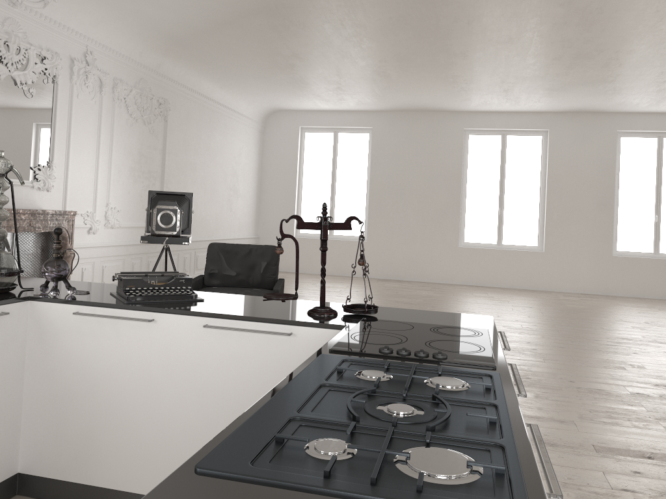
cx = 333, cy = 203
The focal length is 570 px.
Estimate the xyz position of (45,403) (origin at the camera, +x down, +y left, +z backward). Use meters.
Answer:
(0.88, 1.27, -2.54)

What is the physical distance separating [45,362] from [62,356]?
0.09 metres

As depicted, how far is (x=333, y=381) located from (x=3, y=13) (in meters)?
6.23

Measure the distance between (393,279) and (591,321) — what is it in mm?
5210

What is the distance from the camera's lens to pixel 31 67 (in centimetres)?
644

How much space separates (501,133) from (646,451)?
990 cm

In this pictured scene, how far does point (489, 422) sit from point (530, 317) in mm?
7768

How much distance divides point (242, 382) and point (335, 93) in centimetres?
970

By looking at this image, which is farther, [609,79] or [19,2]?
[609,79]

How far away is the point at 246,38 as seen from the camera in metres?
8.20

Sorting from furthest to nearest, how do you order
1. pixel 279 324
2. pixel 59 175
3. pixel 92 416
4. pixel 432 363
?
pixel 59 175 > pixel 92 416 > pixel 279 324 > pixel 432 363

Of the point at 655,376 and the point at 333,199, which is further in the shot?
the point at 333,199

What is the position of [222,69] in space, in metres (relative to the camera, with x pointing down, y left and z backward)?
(-2.35, 1.93, -10.09)

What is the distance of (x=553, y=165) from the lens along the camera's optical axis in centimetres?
1229

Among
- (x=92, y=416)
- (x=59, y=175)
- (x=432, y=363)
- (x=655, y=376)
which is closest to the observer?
(x=432, y=363)

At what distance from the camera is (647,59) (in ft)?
27.1

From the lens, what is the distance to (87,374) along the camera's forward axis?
8.19 feet

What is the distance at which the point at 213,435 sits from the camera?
7.73 feet

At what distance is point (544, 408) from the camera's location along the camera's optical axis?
13.7 feet

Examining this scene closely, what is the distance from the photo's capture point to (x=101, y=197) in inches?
307

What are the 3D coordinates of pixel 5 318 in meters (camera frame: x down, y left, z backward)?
(0.49, 1.39, -2.45)

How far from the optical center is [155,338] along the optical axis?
2431 millimetres
